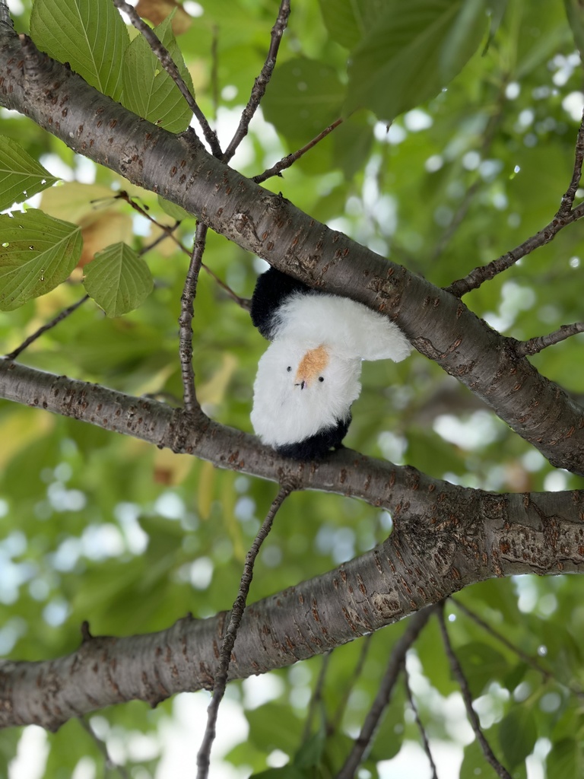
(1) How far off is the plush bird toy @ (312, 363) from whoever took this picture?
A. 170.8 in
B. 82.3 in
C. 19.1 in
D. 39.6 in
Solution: C
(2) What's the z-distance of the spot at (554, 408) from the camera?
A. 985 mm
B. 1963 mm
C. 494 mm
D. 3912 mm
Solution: C
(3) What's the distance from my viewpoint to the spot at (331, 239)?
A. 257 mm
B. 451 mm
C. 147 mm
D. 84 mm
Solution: B
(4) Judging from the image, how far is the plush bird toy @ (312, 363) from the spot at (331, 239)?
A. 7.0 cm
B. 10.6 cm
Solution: A
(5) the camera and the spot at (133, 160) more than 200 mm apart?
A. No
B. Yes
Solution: B
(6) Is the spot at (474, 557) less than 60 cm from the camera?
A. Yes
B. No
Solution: A
